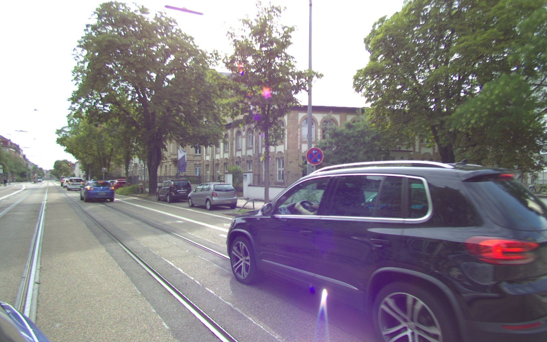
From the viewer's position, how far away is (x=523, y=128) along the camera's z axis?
51.2 ft

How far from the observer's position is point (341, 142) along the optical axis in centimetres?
2205

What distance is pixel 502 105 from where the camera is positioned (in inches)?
568

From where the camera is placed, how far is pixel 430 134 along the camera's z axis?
19.8 metres

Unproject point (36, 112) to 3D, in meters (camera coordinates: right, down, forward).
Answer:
(-14.63, -3.50, 19.04)

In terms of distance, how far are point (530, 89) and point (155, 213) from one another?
18183mm

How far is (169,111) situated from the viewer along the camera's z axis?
27.5 m

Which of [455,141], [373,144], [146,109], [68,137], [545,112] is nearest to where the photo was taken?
[545,112]

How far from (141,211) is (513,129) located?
2072 cm

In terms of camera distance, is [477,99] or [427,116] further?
[427,116]

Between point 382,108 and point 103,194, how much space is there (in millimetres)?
20536

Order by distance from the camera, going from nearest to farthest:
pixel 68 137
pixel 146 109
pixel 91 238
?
1. pixel 91 238
2. pixel 146 109
3. pixel 68 137

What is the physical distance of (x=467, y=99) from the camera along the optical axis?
1834 cm

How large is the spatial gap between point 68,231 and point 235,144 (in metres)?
28.1

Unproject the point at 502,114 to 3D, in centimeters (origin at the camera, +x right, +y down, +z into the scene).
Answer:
(1217, -290, 1641)

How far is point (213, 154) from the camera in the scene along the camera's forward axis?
41159mm

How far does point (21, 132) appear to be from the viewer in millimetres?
51108

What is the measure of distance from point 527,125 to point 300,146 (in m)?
16.6

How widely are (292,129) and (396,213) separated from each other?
24.9 metres

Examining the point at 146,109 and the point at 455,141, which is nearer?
the point at 455,141

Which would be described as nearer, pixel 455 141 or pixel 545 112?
pixel 545 112

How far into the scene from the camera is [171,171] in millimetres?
55899

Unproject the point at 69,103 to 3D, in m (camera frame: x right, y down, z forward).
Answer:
(-17.64, -5.64, 26.74)
